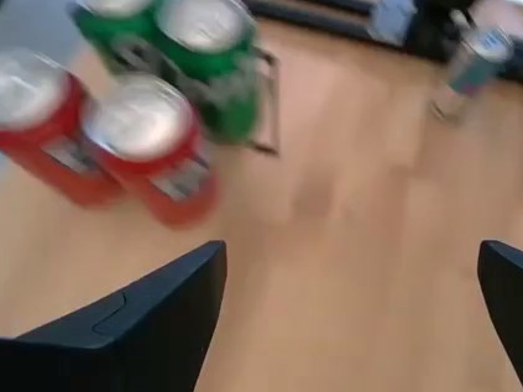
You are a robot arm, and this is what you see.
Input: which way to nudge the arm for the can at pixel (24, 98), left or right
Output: Left
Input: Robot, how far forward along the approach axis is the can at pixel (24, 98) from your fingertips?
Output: 13.6 centimetres
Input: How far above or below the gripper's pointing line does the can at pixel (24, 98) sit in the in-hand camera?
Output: 2.6 centimetres up
